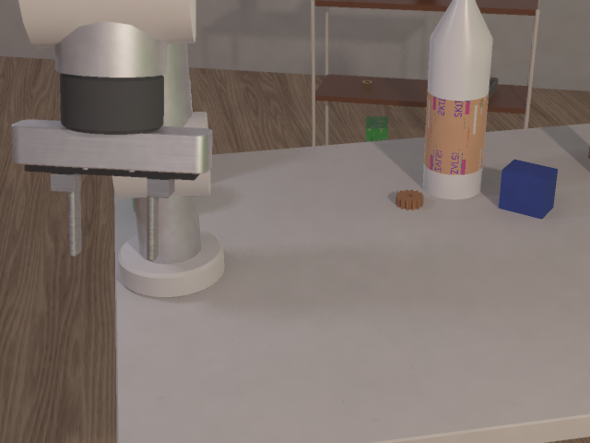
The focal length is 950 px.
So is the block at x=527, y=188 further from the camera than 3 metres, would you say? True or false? False.
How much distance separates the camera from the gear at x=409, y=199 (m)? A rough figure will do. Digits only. 1.4
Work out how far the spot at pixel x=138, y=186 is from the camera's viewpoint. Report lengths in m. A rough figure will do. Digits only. 1.1
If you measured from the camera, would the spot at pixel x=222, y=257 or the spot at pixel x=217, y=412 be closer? spot at pixel x=217, y=412
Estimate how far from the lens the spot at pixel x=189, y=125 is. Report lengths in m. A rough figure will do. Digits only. 1.1
